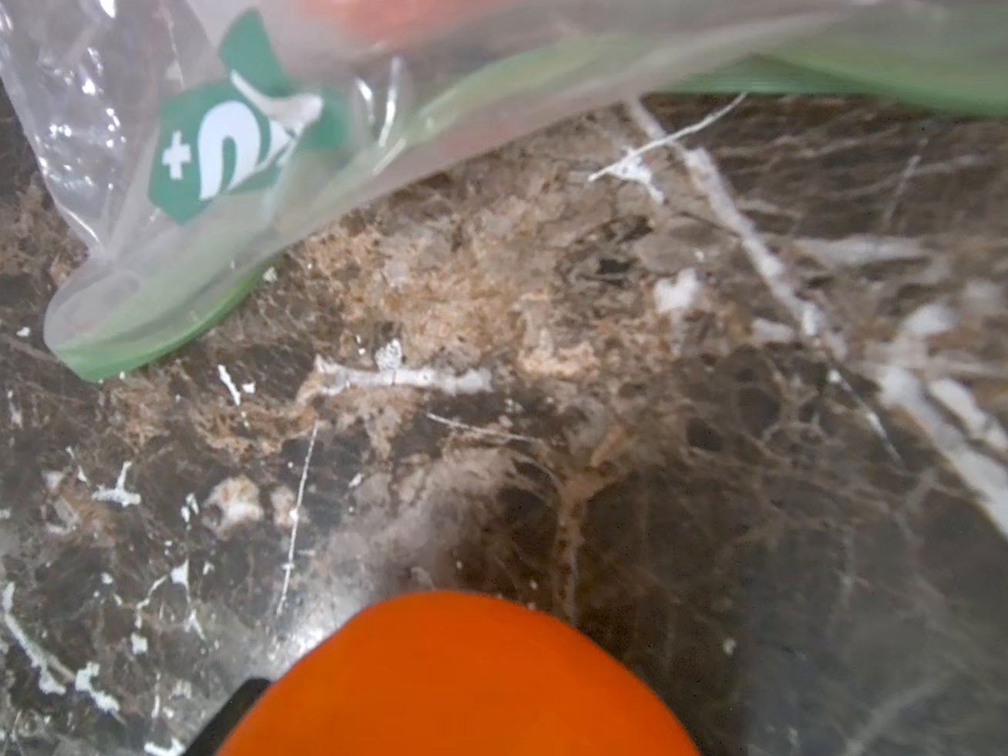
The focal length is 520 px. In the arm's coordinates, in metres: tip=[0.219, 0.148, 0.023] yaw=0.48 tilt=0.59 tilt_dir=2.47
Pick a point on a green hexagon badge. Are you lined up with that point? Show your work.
Green hexagon badge: at (230, 149)
Spot straight below the gripper: (476, 669)
Offset right in the image ≈ -0.057 m
Offset up in the image ≈ 0.110 m
Image right, in the arm's axes = (cos(yaw), sin(yaw)) = (cos(0.48), sin(0.48)) = (0.887, 0.462)
Image up, in the arm's axes = (-sin(yaw), cos(yaw)) = (-0.462, 0.887)
Move = offset right * image right + offset up * image up = -0.057 * (0.887, 0.462) + 0.110 * (-0.462, 0.887) = (-0.101, 0.071) m
Goal = tip + move = (0.219, 0.148) + (-0.101, 0.071) = (0.118, 0.219) m
Distance to move = sqrt((-0.101)^2 + 0.071^2) = 0.123 m
Lined up (within 0.02 m)? 0.123 >= 0.02, so no
